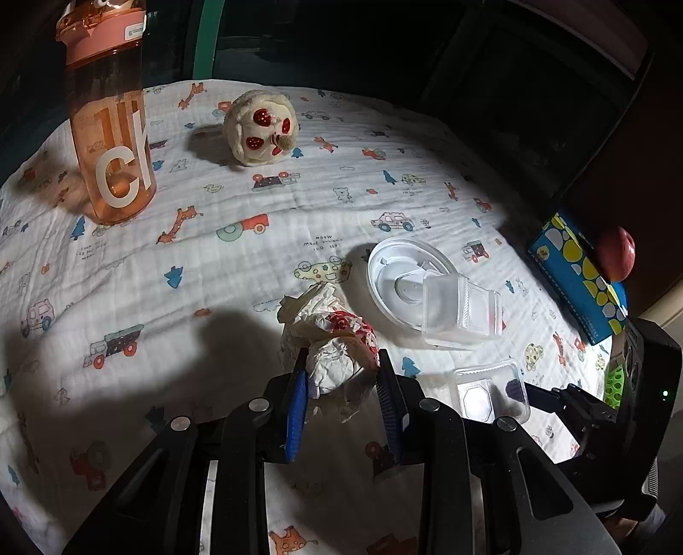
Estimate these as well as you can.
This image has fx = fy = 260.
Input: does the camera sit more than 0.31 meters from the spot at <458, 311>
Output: nope
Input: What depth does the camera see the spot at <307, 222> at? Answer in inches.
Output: 9.2
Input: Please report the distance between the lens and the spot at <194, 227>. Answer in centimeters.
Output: 20.0
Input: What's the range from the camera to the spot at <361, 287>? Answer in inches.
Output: 8.6
